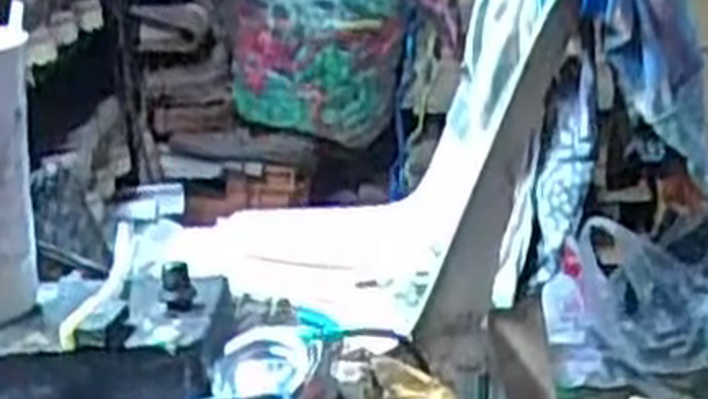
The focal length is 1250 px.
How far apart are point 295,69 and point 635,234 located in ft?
1.88

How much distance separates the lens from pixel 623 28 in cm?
100.0

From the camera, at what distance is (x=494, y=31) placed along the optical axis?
1106 millimetres

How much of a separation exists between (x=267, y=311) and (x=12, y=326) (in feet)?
0.49

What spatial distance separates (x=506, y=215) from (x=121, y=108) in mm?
898

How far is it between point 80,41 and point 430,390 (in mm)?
1192

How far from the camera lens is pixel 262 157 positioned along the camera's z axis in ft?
6.43

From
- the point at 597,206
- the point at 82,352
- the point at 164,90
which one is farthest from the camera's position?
the point at 164,90

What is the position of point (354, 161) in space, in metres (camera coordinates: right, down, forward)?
(0.000, -0.064, 2.077)

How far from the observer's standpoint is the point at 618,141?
1.08m

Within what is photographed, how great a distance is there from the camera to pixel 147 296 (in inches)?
24.42

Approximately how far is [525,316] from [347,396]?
0.54m

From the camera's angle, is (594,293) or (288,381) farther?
(594,293)

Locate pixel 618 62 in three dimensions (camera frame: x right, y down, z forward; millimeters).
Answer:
(216, -111, 1014)

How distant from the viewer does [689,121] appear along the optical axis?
3.394ft

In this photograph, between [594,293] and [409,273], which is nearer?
[409,273]

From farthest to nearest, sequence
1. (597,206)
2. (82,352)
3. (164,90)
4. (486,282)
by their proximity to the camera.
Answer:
(164,90) → (597,206) → (486,282) → (82,352)

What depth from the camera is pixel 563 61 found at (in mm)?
1004

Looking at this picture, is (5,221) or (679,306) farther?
(679,306)

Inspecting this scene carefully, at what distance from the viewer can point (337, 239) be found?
1.27 meters

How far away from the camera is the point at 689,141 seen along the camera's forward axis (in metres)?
1.05

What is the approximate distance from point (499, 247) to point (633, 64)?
204 millimetres

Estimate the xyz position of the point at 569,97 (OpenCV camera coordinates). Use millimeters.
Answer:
(181, -86, 1045)
